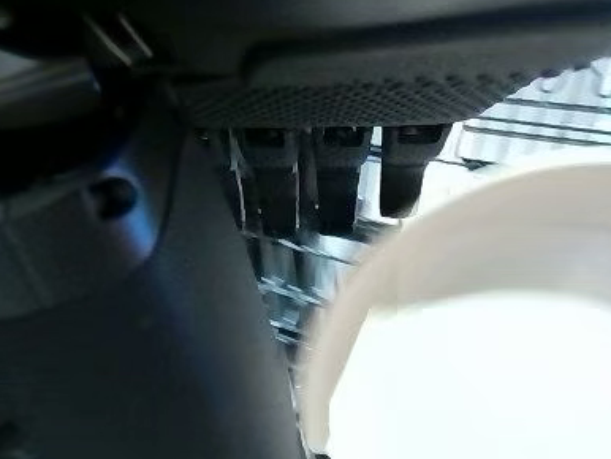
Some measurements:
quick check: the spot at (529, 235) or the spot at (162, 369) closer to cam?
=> spot at (162, 369)
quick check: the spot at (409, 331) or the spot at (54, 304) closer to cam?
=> spot at (54, 304)
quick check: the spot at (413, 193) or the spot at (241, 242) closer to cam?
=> spot at (241, 242)
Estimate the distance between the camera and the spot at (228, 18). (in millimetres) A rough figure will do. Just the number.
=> 49
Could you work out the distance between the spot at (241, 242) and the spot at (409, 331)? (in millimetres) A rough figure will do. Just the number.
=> 142
